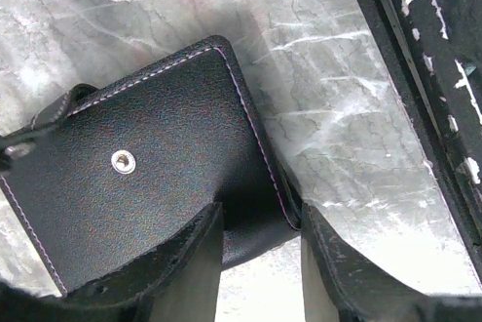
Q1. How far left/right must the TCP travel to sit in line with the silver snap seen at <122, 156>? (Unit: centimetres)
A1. left: 4.9

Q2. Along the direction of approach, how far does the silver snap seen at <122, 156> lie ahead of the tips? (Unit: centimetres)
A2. 1.3

